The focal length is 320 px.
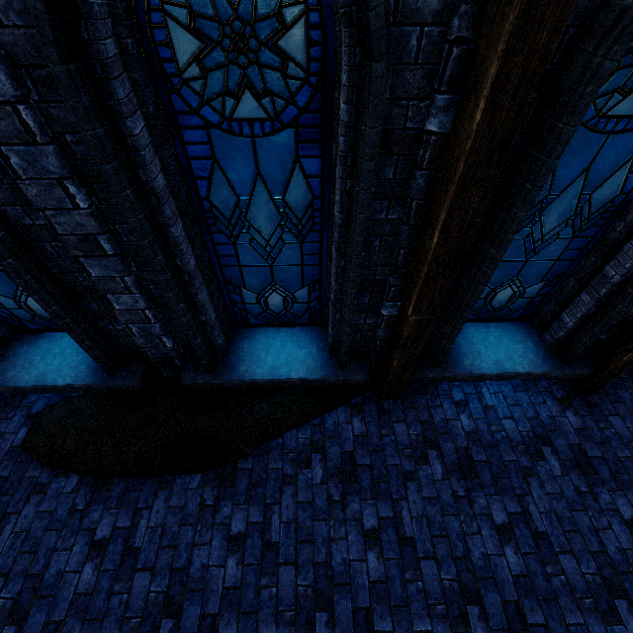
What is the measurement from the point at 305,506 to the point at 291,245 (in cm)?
301

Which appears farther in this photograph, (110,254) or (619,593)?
(619,593)

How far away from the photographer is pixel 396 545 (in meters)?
3.47

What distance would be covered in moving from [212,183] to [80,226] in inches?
45.2

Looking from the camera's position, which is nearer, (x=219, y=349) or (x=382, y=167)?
(x=382, y=167)

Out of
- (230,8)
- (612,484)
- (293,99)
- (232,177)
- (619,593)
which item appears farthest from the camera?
(612,484)

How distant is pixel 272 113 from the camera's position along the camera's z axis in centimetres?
247

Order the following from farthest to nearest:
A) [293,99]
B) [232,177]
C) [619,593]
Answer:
[619,593], [232,177], [293,99]

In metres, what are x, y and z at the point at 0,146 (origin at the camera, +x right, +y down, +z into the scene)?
(-2.15, -1.16, 2.16)

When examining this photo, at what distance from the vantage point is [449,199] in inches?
85.7

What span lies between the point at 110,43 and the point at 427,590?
17.0ft

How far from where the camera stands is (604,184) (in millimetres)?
3010

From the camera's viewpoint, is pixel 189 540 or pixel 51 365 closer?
pixel 189 540

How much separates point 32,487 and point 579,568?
247 inches

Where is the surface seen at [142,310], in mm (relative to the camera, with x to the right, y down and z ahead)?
(-1899, -70, 3463)

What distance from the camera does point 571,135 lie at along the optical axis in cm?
202

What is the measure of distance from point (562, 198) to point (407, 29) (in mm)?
2340

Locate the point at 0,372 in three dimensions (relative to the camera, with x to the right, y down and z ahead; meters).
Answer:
(-4.12, 0.73, 4.13)

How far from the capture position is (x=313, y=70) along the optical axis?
2.27m

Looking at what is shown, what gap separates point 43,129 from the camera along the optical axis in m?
2.10

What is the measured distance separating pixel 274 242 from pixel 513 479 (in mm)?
4050

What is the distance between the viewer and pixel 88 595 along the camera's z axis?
126 inches

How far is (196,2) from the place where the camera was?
1.99 meters
